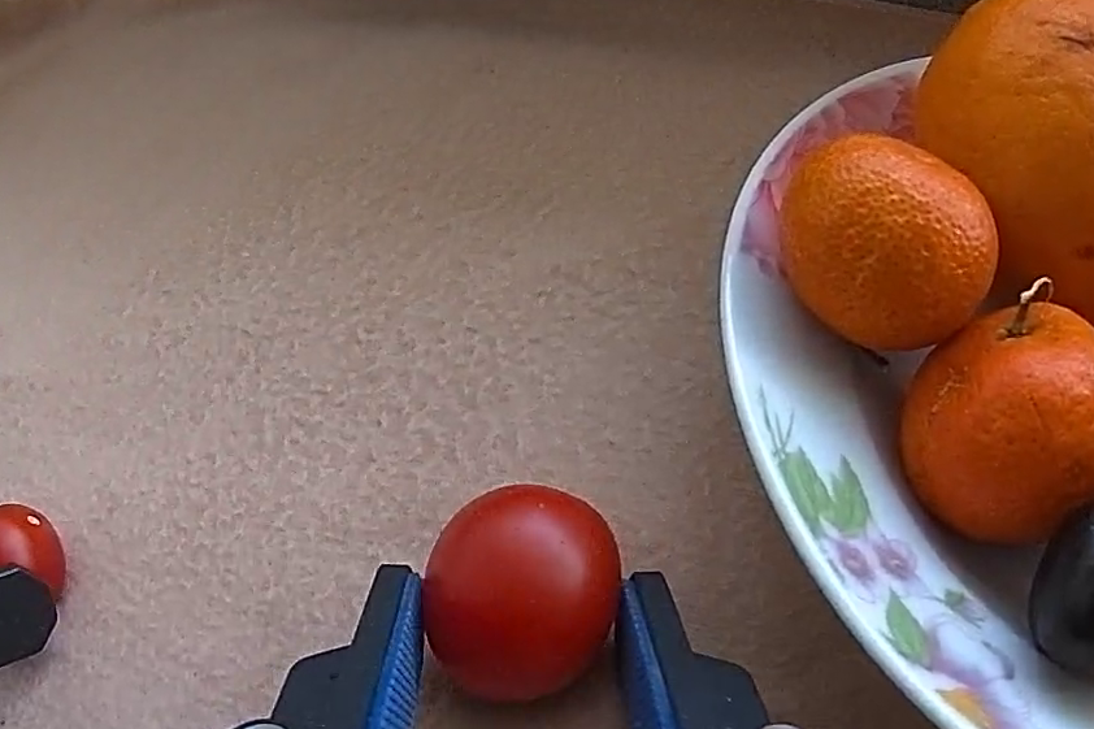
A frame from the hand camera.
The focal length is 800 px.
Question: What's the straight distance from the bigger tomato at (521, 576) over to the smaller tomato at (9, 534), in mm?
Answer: Straight-line distance, the bigger tomato at (521, 576) to the smaller tomato at (9, 534): 109 millimeters.

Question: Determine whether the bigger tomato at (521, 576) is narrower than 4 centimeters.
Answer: Yes.

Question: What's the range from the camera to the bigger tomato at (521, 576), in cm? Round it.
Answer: Along the camera's viewing axis, the bigger tomato at (521, 576) is 11 centimeters out.

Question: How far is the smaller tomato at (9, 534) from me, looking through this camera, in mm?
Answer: Seen from the camera, the smaller tomato at (9, 534) lies at a depth of 140 millimeters.

